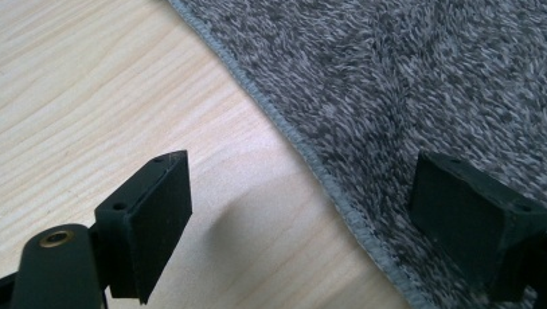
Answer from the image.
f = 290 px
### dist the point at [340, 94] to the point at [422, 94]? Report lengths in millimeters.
33

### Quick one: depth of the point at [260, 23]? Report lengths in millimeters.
150

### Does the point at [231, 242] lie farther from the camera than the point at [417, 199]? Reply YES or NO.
YES

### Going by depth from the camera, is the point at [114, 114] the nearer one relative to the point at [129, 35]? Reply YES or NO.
YES

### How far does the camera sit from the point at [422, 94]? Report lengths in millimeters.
102

